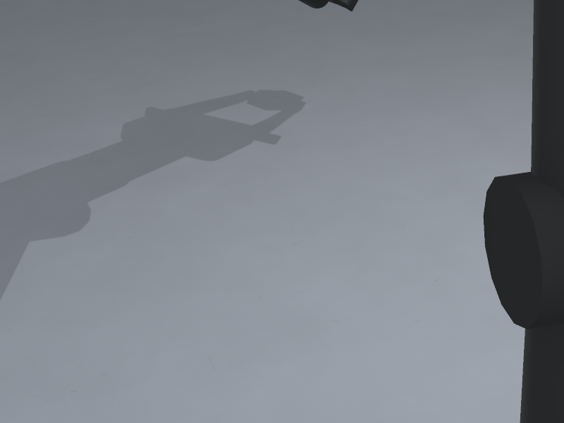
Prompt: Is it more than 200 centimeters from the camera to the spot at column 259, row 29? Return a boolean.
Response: False

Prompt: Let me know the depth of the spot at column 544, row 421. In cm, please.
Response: 35.3

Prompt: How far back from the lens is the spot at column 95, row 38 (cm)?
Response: 132.7

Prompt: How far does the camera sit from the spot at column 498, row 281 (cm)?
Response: 34.5

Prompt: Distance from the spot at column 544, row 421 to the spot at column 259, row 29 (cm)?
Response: 101.2

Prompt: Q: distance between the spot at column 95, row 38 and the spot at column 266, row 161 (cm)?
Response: 61.4

